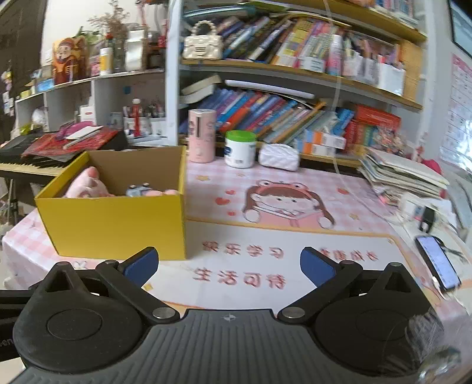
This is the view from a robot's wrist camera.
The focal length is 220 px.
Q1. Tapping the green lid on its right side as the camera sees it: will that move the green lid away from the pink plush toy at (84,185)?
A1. no

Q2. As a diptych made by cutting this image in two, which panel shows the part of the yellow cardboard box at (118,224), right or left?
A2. left

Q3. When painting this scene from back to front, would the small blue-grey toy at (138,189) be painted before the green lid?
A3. no

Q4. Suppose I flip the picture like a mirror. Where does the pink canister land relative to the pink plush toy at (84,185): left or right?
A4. left

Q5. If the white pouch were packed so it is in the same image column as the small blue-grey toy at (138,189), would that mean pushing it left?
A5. yes

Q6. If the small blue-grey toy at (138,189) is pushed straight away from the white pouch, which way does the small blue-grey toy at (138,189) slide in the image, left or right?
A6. left

